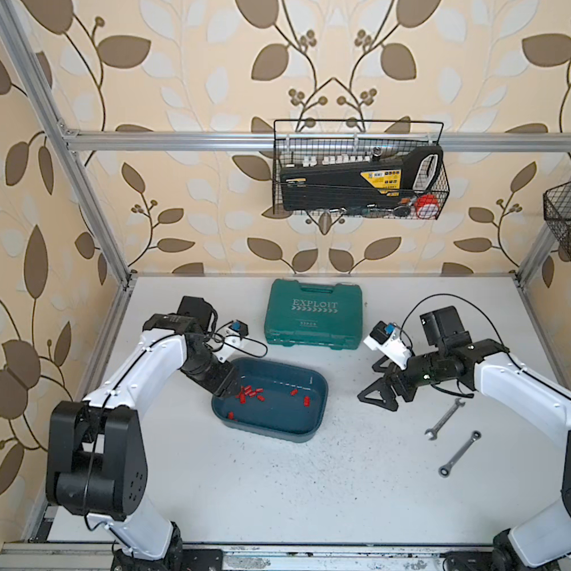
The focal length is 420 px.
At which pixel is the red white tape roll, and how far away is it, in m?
(427, 204), 0.880 m
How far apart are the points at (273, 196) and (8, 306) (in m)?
0.547
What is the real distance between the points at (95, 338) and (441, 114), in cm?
102.3
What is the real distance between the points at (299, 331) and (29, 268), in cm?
59.1
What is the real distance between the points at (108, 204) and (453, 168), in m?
0.862
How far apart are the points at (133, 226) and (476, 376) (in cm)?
93.7
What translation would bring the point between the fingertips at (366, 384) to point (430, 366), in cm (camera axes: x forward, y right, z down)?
-11.0, 9.6, -5.0
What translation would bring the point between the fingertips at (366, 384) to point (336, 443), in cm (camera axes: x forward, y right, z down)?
5.5, -5.8, 13.8
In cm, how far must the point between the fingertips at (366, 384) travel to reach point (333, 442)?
15.9
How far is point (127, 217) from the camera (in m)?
1.118
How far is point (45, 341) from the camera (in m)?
0.918
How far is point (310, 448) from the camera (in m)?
0.907
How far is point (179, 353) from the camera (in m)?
0.627
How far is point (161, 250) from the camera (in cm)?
121.2
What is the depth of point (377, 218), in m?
1.150
